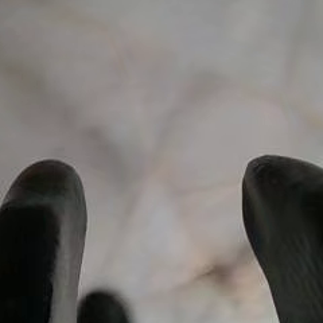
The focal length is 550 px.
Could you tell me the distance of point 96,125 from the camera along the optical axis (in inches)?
27.48

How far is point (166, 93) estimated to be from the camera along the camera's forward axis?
71.0cm

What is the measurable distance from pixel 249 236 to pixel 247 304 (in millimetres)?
577

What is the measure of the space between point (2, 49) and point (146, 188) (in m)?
0.28

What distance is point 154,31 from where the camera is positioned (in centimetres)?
74.0

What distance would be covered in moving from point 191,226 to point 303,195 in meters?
0.60

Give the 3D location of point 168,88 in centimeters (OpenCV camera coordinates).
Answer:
(0.9, -9.5, 71.2)

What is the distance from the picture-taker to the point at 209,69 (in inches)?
28.41

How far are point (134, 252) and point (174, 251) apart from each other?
0.05 metres

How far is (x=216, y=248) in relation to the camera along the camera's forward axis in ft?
2.19

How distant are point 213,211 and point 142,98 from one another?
17.0cm

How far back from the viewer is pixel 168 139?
2.269 ft

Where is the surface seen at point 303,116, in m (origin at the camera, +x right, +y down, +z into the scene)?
(0.179, -0.057, 0.708)

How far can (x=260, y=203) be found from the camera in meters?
0.09

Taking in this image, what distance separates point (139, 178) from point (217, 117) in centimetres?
12.6

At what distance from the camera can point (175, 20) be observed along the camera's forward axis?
74.6 cm

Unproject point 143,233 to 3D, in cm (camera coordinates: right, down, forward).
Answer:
(-2.3, 8.8, 66.7)

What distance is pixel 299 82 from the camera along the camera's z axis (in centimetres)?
72.4
